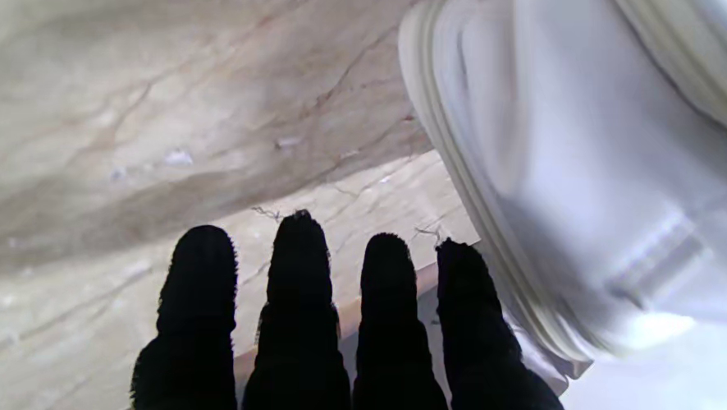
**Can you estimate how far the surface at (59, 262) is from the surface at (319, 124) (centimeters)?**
12.1 centimeters

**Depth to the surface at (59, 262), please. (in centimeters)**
18.7 centimeters

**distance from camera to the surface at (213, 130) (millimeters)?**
166 millimeters

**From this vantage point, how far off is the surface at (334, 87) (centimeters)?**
18.1 centimeters

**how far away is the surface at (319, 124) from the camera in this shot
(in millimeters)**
198 millimeters

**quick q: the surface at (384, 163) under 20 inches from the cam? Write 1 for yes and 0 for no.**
1

